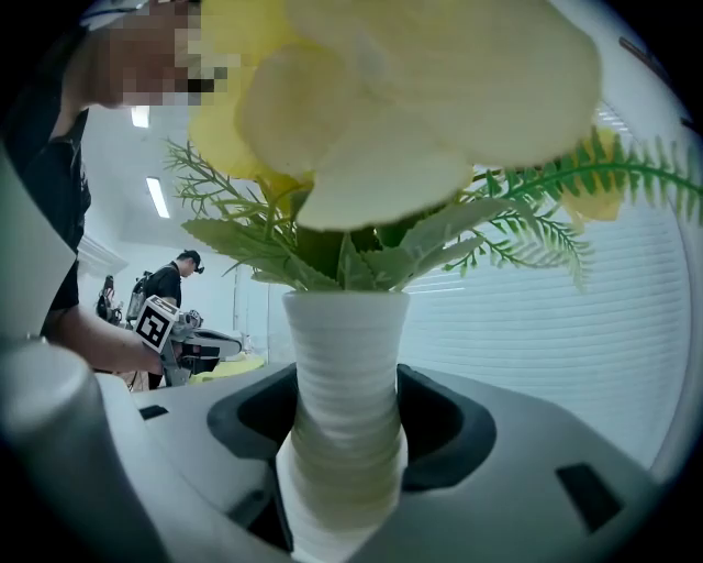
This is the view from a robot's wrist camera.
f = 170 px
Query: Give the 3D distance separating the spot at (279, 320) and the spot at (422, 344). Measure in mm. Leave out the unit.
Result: 1003
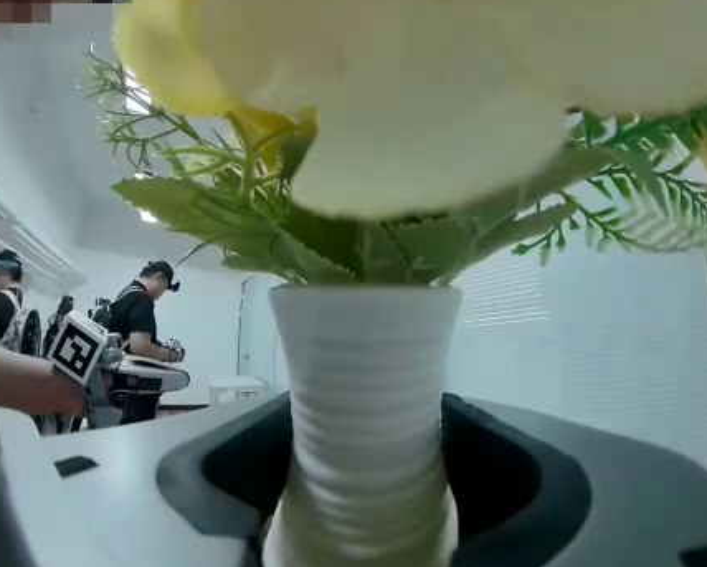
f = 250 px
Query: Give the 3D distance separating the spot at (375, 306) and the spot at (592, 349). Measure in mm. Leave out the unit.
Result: 910
